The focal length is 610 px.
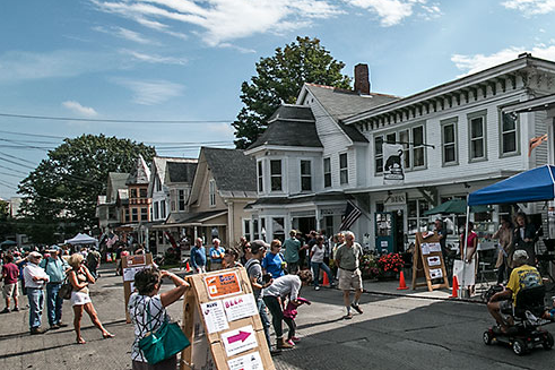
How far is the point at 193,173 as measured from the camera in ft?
165

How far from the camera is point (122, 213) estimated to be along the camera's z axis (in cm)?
7618

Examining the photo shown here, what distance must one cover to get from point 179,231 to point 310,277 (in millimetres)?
31615

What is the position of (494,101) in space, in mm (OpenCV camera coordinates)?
(7538, -2901, 20195)

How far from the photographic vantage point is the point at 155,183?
56.6 m

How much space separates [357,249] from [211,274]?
684cm

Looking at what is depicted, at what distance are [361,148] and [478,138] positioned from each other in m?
7.80

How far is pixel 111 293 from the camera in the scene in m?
22.6

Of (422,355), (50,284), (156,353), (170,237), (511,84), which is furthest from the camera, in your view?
(170,237)

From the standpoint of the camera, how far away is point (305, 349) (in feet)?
30.6

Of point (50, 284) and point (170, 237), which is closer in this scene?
point (50, 284)

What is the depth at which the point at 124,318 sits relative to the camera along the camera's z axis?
14.7m

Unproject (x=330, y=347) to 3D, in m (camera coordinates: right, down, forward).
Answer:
(0.83, 2.47, 9.27)

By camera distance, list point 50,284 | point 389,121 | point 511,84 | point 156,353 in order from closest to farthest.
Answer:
point 156,353
point 50,284
point 511,84
point 389,121

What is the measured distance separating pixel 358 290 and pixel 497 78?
36.2 ft

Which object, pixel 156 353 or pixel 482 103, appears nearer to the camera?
pixel 156 353

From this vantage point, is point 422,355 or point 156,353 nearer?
point 156,353

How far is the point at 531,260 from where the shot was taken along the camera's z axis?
511 inches

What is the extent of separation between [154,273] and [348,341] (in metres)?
4.93

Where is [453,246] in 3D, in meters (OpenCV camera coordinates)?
(5.79, 2.01, 19.38)

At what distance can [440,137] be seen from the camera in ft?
75.6

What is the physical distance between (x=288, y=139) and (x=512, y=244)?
18.5 metres

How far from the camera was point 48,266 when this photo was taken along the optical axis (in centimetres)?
1335
